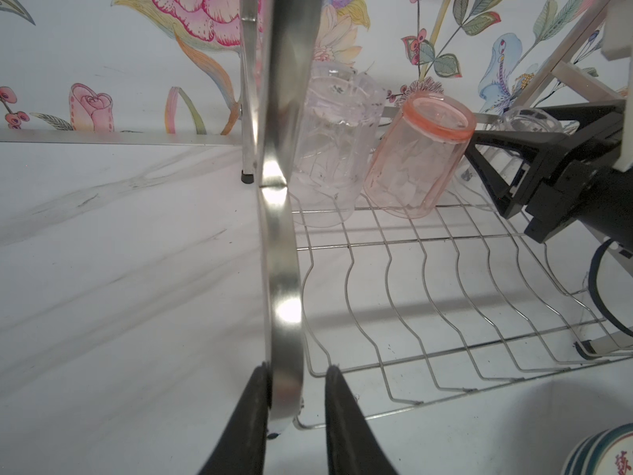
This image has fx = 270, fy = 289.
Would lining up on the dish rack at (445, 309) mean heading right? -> yes
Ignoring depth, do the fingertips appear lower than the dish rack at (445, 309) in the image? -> yes
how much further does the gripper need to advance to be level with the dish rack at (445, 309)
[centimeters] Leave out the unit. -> 13.6
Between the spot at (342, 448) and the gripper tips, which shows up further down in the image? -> the spot at (342, 448)
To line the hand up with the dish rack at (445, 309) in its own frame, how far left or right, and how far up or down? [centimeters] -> right: 14.5 and down: 9.2
